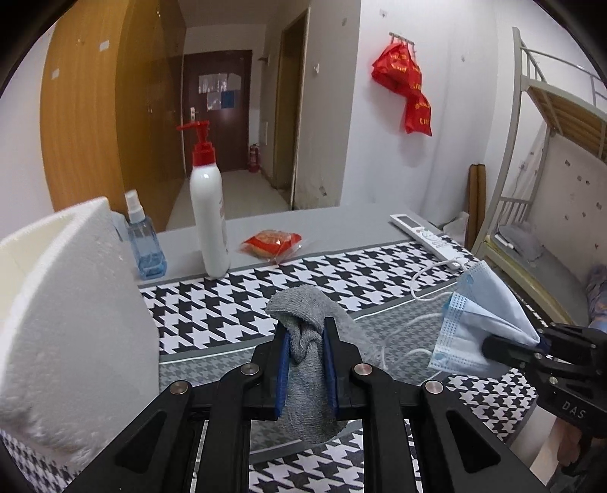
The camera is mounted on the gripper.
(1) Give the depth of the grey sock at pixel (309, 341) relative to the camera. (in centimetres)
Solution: Roughly 10.6 centimetres.
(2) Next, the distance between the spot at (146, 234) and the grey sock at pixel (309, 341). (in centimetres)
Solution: approx 27.9 centimetres
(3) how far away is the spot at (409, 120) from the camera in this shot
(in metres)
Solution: The depth is 1.138 metres.
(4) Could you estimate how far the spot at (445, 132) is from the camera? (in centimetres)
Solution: The depth is 132.5 centimetres.
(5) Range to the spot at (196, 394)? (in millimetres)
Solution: I'd estimate 66 millimetres.
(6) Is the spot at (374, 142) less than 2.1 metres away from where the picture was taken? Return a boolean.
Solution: True
